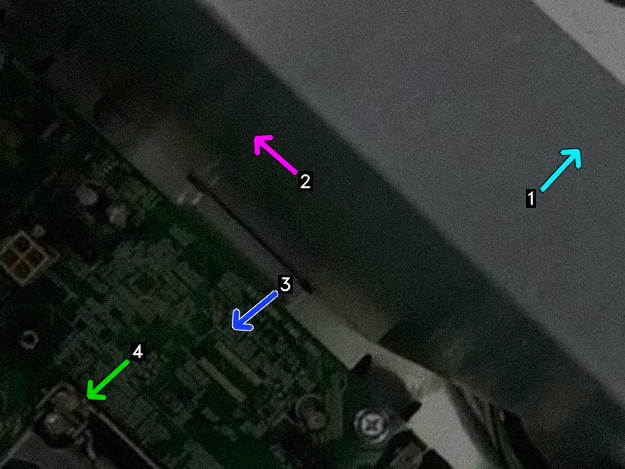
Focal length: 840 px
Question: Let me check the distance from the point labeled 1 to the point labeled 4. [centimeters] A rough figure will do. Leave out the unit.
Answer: 16

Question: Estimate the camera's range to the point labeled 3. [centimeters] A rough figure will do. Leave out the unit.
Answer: 21

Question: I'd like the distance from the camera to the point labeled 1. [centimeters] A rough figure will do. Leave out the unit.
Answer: 7

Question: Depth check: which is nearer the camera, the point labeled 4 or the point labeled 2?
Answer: point labeled 2

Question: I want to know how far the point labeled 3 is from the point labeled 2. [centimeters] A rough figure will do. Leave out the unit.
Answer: 11

